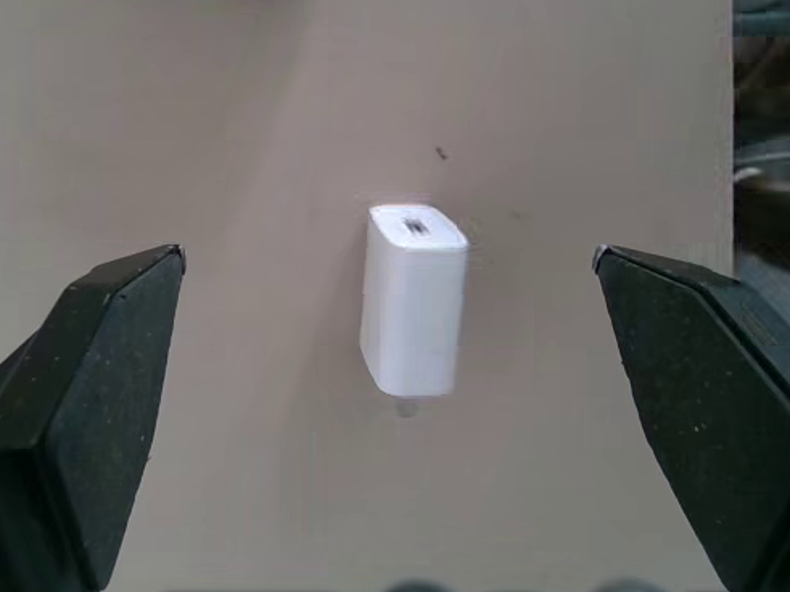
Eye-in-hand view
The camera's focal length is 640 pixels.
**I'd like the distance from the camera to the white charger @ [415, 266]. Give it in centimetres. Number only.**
17.6

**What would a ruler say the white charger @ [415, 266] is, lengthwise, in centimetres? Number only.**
5.8

